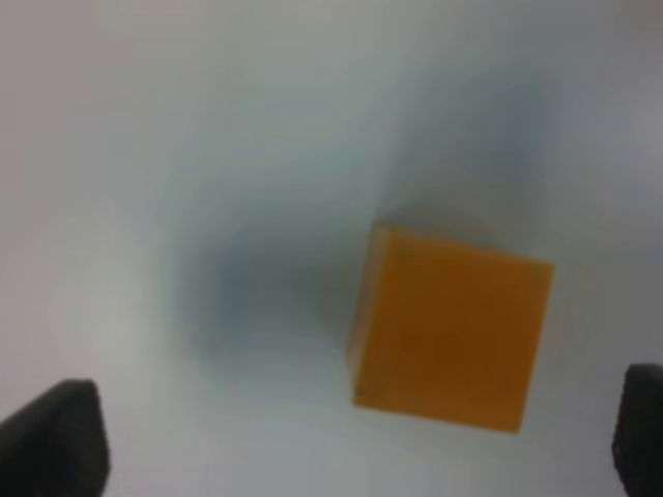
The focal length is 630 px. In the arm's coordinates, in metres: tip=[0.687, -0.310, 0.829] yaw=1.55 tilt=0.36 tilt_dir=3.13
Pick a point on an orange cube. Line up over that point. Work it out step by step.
Orange cube: pixel (452, 332)
Spot straight below the gripper: (335, 340)
Offset right in the image ≈ 0.026 m
Offset up in the image ≈ 0.010 m
Image right, in the arm's axes = (cos(yaw), sin(yaw)) = (cos(1.55), sin(1.55)) = (0.021, 1.000)
Image up, in the arm's axes = (-sin(yaw), cos(yaw)) = (-1.000, 0.021)
Move = offset right × image right + offset up × image up = 0.026 × (0.021, 1.000) + 0.010 × (-1.000, 0.021) = (-0.009, 0.026) m
Goal = tip + move = (0.687, -0.310) + (-0.009, 0.026) = (0.678, -0.284) m
Distance to move = √((-0.009)² + 0.026²) = 0.028 m
Already lined up (within 0.02 m)? 0.028 ≥ 0.02, so no
